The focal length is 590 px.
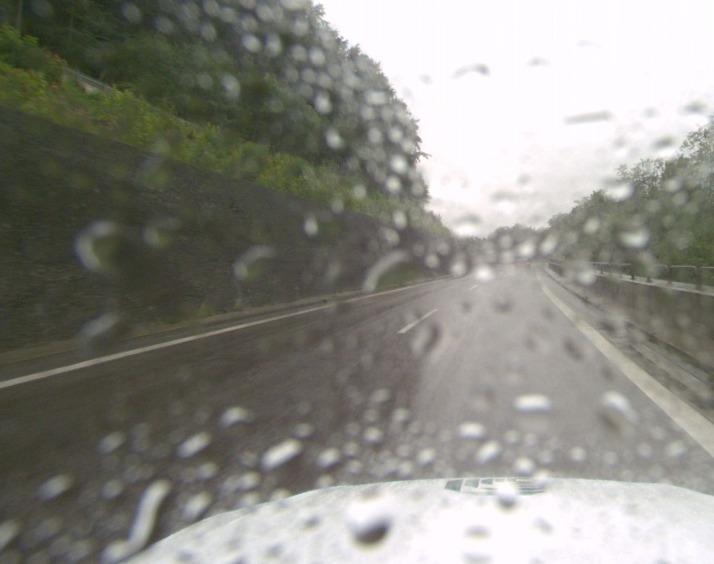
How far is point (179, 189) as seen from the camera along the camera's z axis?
18150 mm

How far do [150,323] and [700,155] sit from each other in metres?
60.8

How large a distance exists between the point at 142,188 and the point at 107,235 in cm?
237

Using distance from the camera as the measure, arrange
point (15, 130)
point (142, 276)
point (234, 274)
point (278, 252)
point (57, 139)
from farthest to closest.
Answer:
point (278, 252) → point (234, 274) → point (142, 276) → point (57, 139) → point (15, 130)

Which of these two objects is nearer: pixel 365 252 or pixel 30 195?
pixel 30 195

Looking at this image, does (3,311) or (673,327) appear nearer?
(673,327)

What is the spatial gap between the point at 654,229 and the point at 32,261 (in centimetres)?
4557

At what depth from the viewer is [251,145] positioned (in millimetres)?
39068

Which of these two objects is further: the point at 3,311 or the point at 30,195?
the point at 30,195

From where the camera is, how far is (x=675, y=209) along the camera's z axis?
143 ft

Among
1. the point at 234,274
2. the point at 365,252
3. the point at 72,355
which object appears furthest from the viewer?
the point at 365,252

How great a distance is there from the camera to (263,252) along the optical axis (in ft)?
71.1

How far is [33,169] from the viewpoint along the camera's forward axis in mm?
12795

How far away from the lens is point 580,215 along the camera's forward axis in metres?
69.3

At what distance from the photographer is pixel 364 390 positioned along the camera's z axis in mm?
7301

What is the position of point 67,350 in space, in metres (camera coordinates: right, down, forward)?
(-4.56, 1.08, 11.17)

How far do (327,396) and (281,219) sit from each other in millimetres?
18078

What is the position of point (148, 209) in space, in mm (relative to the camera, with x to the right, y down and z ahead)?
(-4854, -1797, 15960)

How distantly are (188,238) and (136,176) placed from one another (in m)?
2.14

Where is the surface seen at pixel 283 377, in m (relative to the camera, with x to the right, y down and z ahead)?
(-0.85, 1.22, 8.24)

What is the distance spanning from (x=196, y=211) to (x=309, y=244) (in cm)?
839

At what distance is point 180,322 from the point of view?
1517 cm

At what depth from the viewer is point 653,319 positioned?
11804mm
